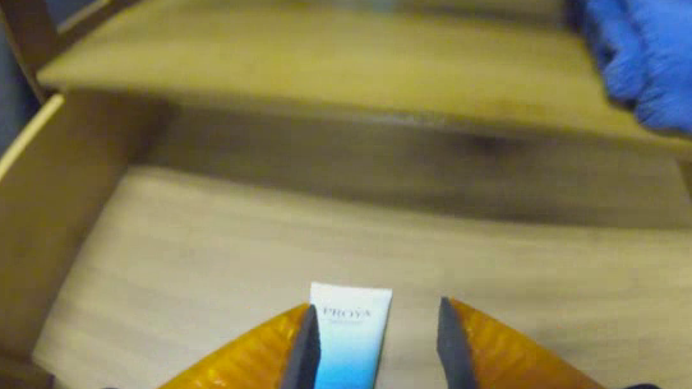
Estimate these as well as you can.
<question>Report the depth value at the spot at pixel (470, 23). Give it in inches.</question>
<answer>about 9.5 inches</answer>
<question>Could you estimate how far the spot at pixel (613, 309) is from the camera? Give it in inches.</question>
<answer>about 8.9 inches</answer>
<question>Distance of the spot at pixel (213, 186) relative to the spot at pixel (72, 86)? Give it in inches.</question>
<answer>about 5.6 inches</answer>
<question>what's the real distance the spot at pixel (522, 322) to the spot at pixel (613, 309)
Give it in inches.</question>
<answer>about 2.6 inches</answer>
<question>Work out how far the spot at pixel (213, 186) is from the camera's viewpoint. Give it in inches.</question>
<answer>about 12.6 inches</answer>
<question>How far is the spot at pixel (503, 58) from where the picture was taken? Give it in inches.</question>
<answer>about 8.3 inches</answer>
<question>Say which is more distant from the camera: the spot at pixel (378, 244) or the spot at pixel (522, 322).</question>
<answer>the spot at pixel (378, 244)</answer>
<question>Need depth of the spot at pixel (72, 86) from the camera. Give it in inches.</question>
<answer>about 9.2 inches</answer>
